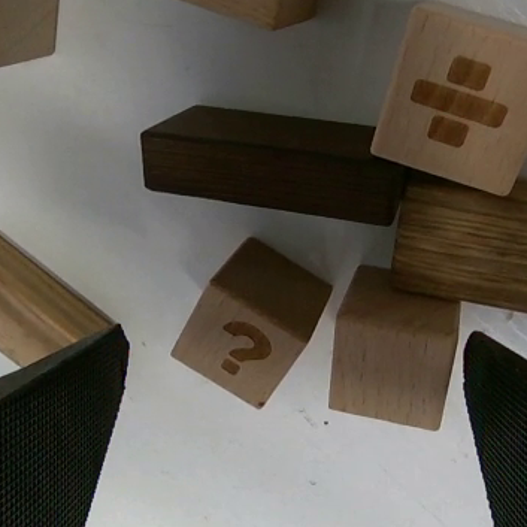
Operator: Viewing this photo the right way up, on which side of the dark bar at 272,163 does the tan bar at 12,296 appear: right or left?
Robot: Left
Operator: Swinging the camera right or left: which one points it more away from the division sign?
Robot: Left
Operator: For an observer opposite the camera and looking at it, does the dark bar at 272,163 appear to the right of the plain cube at 394,347?
Robot: Yes
Operator: After releasing the division sign, which way in the camera image should the wrist move to get to the question-mark cube at 250,320, right or left?
Robot: Left
Operator: In pixel coordinates, is x of the question-mark cube at 250,320 minus x of the plain cube at 394,347 positive or negative?
Robot: Negative
Operator: For someone looking through this camera's viewfinder, is the tan bar at 12,296 on their left or right?
Robot: Left
